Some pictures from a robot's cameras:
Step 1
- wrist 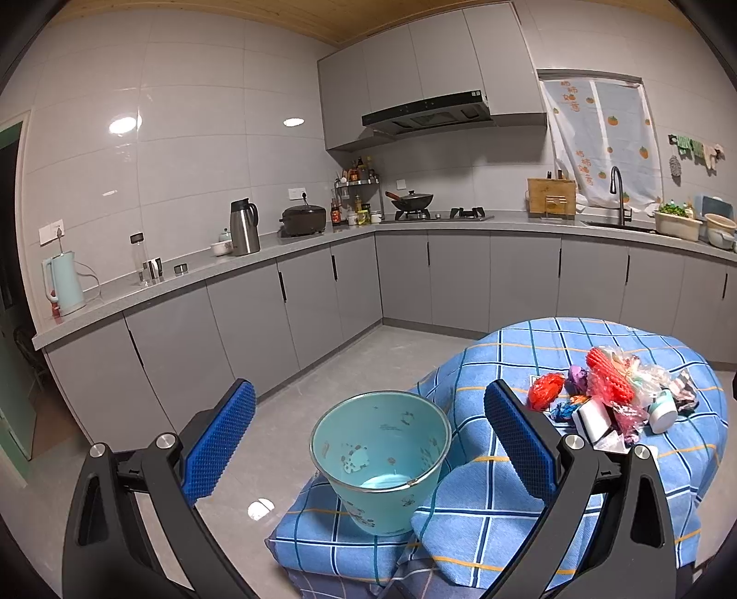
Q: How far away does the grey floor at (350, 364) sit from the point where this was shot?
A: 1.74 m
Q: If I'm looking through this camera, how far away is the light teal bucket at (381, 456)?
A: 0.54 m
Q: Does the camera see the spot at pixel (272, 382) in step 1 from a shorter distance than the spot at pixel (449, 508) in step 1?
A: no
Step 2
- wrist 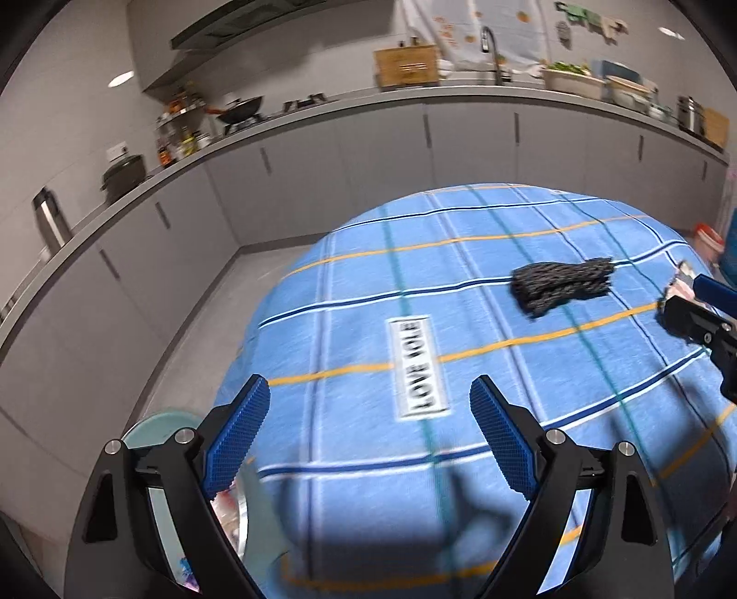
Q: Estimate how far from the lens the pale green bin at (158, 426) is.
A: 0.24 m
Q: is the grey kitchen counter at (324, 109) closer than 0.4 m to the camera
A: no
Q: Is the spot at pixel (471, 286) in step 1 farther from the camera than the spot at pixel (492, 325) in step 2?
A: yes
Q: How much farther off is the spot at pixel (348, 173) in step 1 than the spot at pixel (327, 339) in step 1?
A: 0.60 m
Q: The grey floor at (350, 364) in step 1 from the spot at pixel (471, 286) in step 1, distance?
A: 0.89 m
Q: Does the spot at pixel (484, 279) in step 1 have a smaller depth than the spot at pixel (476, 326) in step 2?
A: no
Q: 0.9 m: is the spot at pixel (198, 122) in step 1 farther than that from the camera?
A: yes
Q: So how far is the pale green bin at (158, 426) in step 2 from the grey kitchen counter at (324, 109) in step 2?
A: 1.35 m
